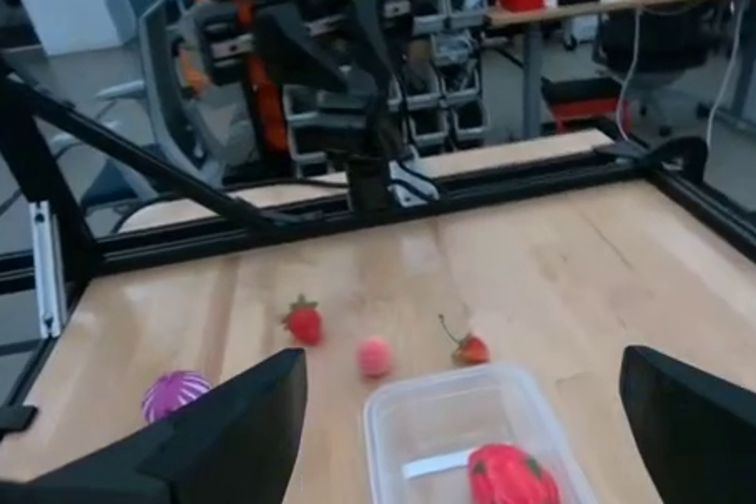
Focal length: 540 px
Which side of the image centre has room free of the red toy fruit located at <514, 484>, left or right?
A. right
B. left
B.
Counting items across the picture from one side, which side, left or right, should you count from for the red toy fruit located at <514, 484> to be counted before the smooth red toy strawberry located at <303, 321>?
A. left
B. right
B.
